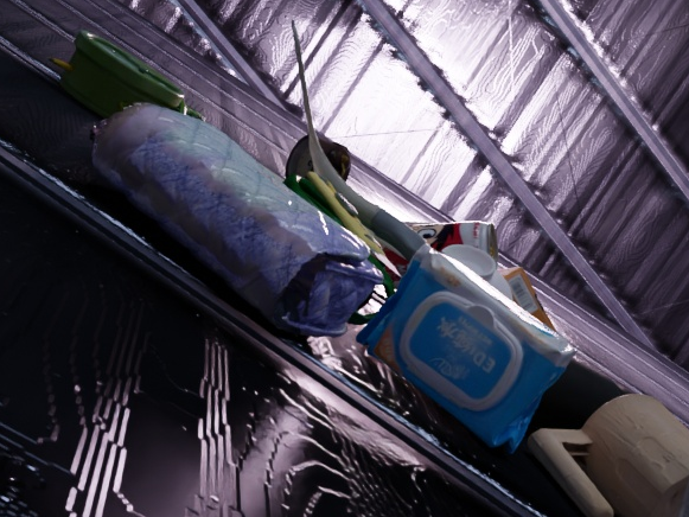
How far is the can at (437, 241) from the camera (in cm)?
104.3
